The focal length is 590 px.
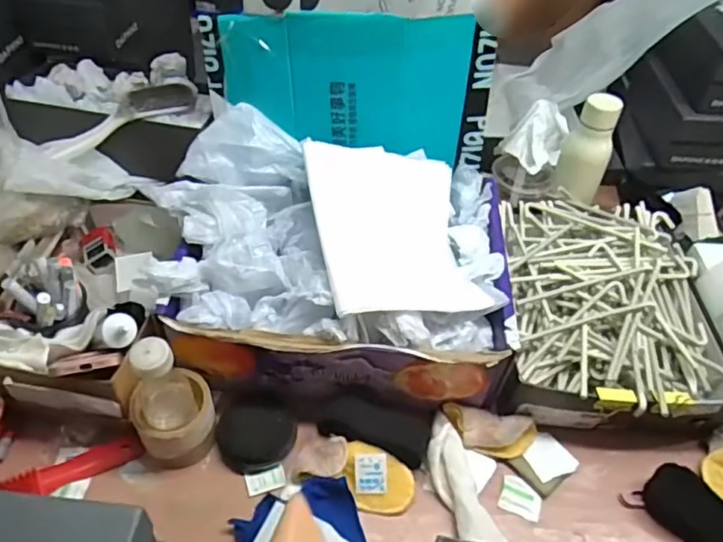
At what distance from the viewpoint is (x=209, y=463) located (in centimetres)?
68.9

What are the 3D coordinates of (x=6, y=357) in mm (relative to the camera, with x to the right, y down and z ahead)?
(-405, 99, 645)

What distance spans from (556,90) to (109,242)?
0.786 m

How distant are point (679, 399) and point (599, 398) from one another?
0.262 feet

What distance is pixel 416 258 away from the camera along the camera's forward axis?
2.399ft

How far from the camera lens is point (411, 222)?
0.756 meters

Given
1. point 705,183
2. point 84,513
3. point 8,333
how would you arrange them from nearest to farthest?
point 84,513 → point 8,333 → point 705,183

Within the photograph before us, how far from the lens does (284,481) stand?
2.205 ft

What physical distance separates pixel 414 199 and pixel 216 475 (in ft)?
1.366

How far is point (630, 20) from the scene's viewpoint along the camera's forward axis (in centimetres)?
98.2

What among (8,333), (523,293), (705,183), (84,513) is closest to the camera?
(84,513)

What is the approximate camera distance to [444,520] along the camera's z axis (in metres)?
0.656

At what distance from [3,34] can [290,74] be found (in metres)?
0.504

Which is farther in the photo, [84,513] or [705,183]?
[705,183]

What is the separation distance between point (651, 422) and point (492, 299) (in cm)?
26.5

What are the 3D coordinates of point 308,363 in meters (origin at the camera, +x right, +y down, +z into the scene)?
(-0.061, 0.107, 0.676)

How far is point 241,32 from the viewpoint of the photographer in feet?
2.328

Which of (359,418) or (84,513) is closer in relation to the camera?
(84,513)

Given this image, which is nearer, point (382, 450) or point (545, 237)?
point (382, 450)

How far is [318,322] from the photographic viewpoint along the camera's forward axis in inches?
25.57

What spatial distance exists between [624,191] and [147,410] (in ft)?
2.682

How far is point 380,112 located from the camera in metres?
0.758

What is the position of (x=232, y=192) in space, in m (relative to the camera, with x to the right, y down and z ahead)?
(-0.160, -0.098, 0.719)
